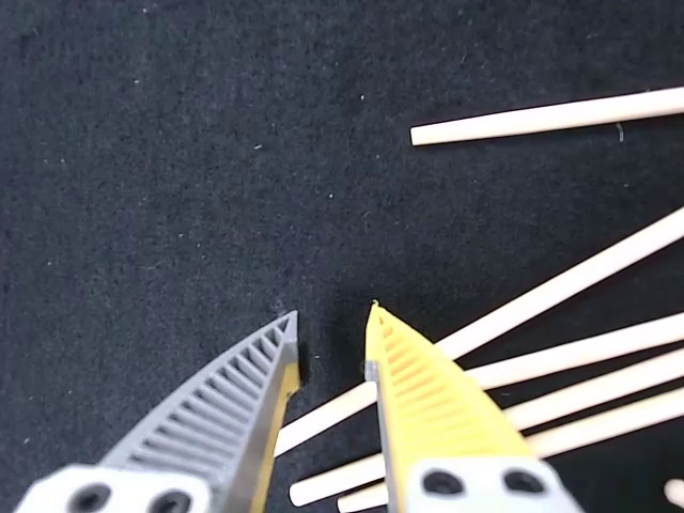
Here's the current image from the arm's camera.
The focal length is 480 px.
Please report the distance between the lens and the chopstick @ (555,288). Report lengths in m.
0.123 m
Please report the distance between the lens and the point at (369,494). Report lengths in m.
0.133 m
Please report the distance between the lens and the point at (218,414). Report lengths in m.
0.091 m
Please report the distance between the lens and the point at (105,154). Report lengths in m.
0.148 m
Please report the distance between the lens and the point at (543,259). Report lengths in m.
0.125 m
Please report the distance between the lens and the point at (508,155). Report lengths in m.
0.127 m
